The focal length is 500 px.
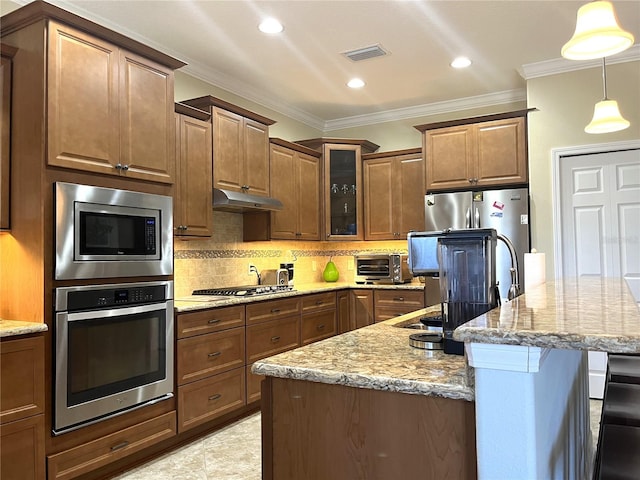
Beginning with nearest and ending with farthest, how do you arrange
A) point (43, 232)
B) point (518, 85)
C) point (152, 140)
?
point (43, 232) → point (152, 140) → point (518, 85)

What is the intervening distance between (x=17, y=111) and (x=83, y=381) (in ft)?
4.72

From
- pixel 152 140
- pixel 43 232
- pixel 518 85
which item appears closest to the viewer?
pixel 43 232

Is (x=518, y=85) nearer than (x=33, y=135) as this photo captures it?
No

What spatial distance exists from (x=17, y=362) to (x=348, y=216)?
3.69 metres

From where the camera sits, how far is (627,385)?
7.40ft

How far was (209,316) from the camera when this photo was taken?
11.2ft

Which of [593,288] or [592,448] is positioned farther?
[592,448]

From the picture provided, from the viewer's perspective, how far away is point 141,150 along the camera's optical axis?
2.98 metres

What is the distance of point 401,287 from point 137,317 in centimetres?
270

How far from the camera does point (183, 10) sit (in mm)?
3289

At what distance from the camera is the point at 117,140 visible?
2838mm

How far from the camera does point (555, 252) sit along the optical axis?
427cm

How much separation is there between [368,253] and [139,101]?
10.6ft

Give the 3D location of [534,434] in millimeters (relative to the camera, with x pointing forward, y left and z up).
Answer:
(1049, -447, -405)

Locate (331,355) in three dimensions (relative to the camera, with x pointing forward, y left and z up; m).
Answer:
(1.51, -0.03, -0.35)

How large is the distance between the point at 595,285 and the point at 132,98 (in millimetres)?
2608

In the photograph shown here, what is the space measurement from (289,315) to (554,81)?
3.01 m

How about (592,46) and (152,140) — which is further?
(152,140)

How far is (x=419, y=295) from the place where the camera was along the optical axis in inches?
189

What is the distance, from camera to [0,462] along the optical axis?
2.24 metres

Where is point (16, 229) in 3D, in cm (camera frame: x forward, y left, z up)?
(259, 156, 5)

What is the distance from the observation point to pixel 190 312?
3254mm
